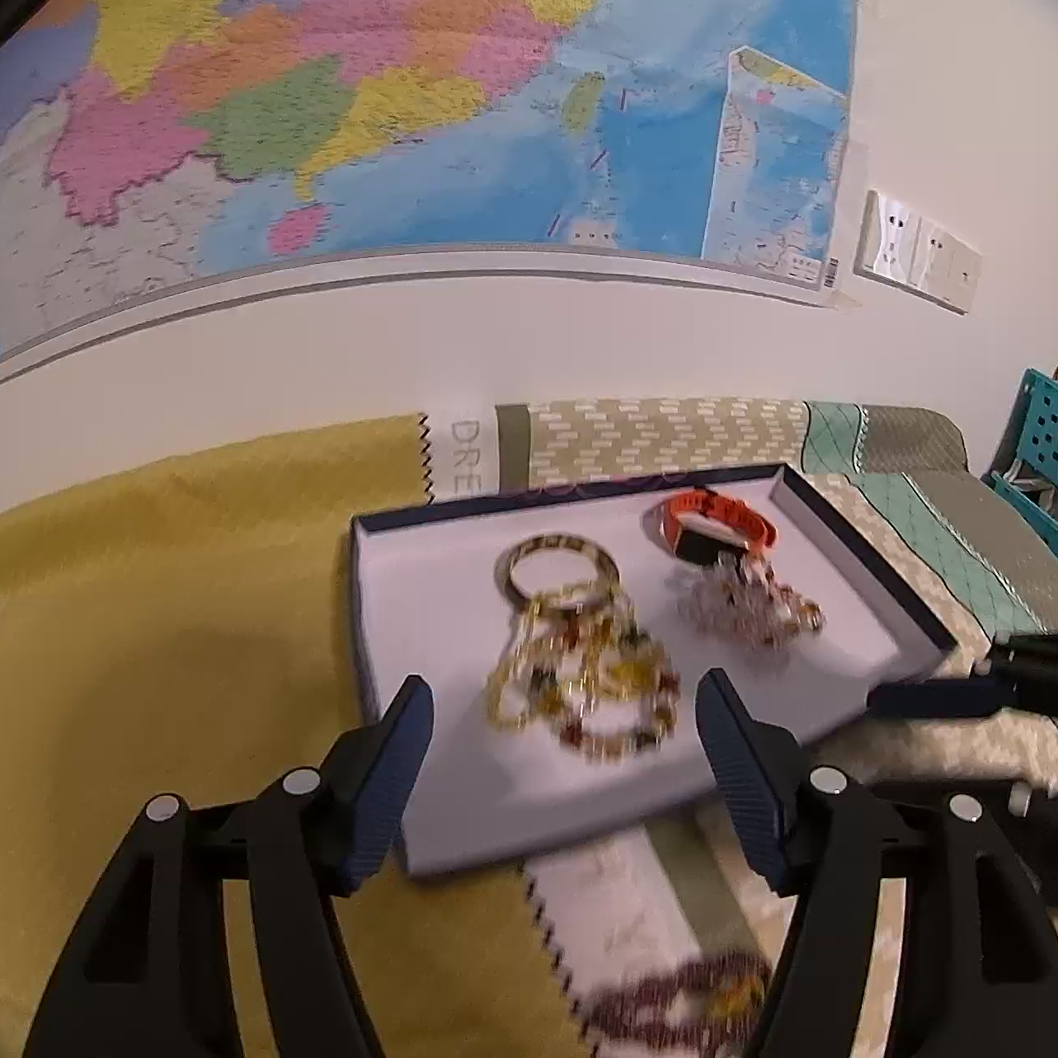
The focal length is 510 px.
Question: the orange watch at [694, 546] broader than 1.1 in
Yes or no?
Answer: yes

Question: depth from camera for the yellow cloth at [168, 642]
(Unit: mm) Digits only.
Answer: 213

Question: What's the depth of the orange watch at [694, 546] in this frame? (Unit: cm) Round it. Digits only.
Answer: 29

